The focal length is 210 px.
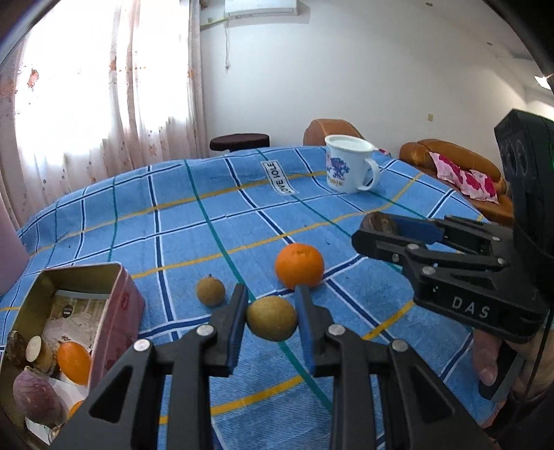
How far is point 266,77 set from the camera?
1866mm

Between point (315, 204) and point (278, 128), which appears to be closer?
point (315, 204)

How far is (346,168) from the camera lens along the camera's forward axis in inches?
13.78

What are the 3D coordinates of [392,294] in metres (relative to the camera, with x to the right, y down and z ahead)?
(0.120, 0.057, 0.178)

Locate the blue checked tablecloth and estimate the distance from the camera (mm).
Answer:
(194, 222), 294 mm

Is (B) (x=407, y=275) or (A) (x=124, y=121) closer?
(B) (x=407, y=275)

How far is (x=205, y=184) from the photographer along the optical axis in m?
0.357

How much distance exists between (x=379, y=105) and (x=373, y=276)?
2.582 metres

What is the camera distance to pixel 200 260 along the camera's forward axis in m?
0.227

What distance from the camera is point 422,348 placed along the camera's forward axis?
0.419 feet

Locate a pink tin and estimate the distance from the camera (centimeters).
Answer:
(117, 312), 12.4 centimeters

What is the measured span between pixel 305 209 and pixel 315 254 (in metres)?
0.146

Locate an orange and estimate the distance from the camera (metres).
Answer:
(300, 266), 0.181 metres

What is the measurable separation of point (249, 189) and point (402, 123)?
2.623 metres

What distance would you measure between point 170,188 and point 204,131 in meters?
2.125

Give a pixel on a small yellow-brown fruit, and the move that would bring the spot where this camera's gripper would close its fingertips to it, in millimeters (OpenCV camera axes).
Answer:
(272, 323), offset (1, 7, -34)

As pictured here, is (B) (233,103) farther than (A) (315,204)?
Yes

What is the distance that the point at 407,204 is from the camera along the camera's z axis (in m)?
0.319

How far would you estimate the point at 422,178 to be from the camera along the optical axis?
33.0 centimetres

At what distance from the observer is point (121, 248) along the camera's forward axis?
242 millimetres

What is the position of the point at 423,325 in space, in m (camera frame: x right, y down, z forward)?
(0.141, 0.082, 0.145)
